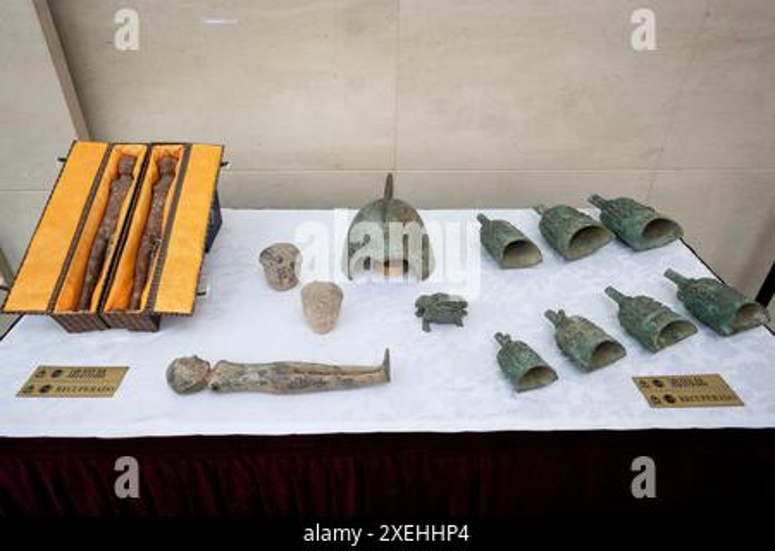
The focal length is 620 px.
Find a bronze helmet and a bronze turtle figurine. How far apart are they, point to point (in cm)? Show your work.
Bronze helmet: at (388, 238), depth: about 161.3 cm
Bronze turtle figurine: at (441, 309), depth: about 153.2 cm
Gap across the image: about 22.2 cm
Depth gap = 161.3 - 153.2 = 8.1 cm
Total distance = sqrt(gap across the image^2 + depth gap^2) = sqrt(22.2^2 + 8.1^2) = 23.6 cm
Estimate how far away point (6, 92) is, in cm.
188.6
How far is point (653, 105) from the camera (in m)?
2.108
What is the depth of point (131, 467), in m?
1.315
